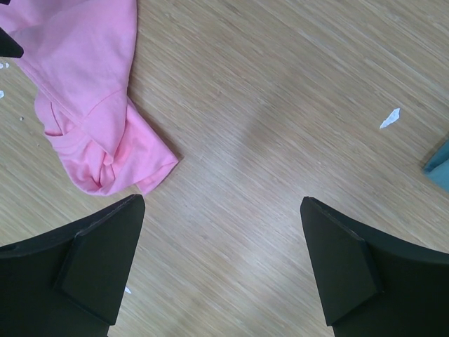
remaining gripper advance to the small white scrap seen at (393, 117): 16.9 cm.
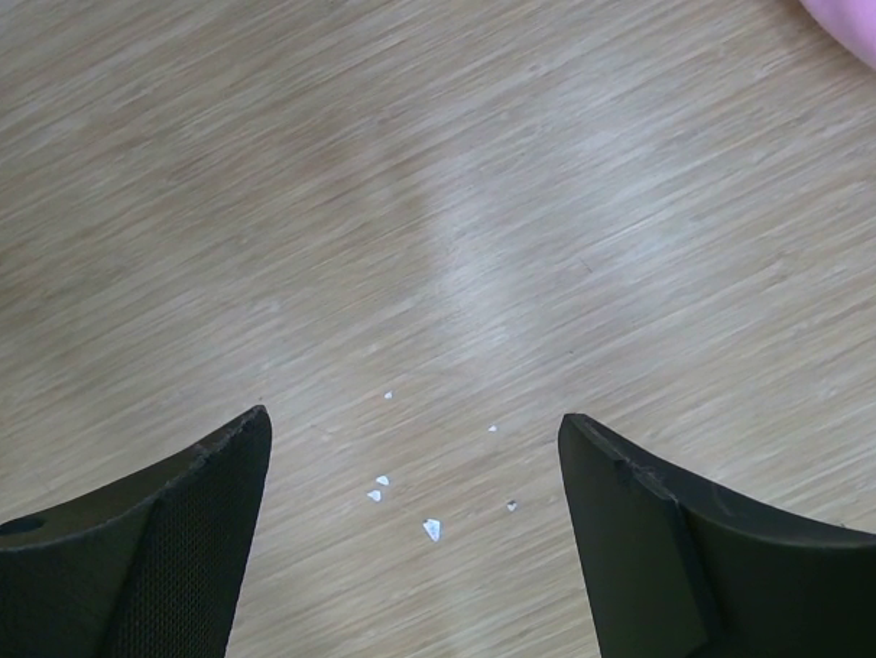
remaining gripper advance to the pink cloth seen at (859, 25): 17.4 cm.
